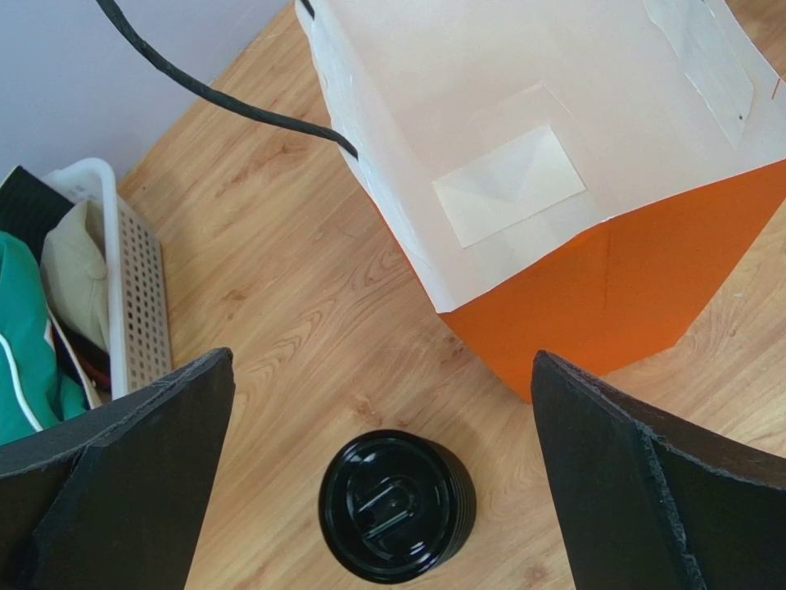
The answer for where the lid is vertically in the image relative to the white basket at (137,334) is down.
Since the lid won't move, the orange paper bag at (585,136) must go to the left in the image to meet it.
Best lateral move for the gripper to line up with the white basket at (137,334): left.
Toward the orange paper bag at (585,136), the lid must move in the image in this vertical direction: up.
